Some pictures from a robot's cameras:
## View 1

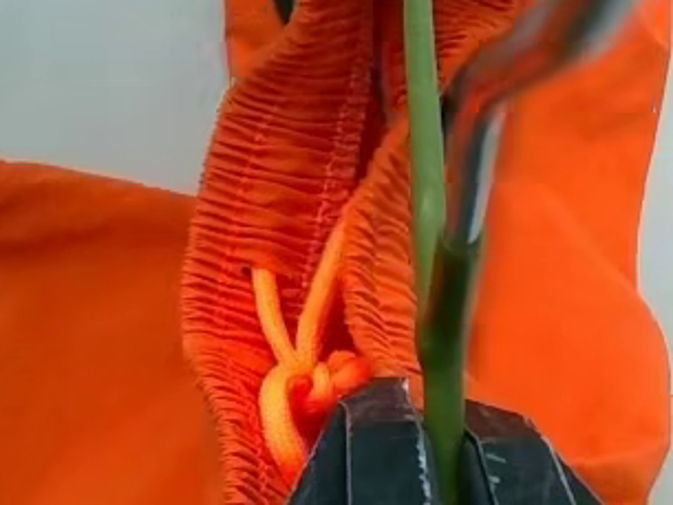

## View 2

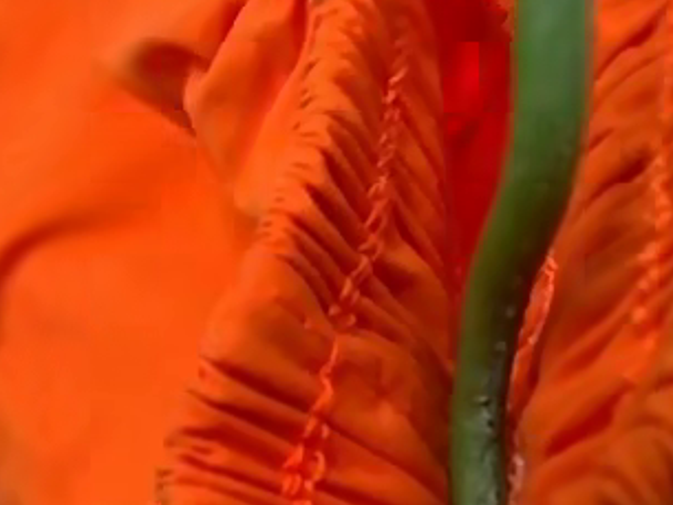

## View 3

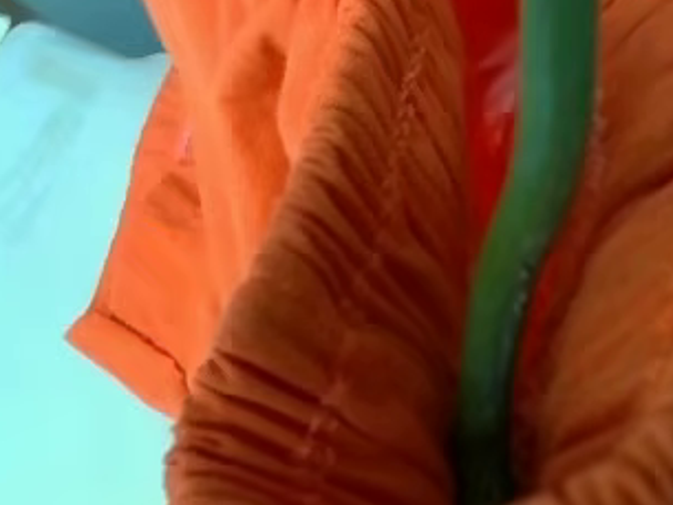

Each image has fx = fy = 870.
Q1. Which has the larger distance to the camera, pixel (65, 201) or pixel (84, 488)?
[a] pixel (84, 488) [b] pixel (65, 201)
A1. b

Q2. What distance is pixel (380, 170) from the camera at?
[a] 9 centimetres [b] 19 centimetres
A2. a

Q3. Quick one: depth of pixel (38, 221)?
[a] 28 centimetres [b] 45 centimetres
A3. b

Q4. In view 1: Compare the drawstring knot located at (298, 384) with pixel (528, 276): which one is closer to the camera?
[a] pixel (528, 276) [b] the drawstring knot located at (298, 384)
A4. b

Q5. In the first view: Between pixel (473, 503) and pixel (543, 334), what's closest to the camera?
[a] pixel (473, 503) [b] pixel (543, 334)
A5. a

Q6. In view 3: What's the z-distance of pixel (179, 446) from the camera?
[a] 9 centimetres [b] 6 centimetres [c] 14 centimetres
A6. a

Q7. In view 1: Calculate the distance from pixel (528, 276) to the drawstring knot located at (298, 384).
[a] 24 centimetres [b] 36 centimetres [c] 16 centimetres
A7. c

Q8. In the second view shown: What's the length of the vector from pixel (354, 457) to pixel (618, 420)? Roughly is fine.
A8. 3 centimetres.

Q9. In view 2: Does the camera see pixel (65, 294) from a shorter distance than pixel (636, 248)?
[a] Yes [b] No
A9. b

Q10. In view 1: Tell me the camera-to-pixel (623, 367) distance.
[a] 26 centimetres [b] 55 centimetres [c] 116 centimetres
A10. a

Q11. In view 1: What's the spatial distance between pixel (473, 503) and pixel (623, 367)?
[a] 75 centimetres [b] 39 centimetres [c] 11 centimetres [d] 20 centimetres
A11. d

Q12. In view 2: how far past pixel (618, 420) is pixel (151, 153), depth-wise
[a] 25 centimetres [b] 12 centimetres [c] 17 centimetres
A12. b

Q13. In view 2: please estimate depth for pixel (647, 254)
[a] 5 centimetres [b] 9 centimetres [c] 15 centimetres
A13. b

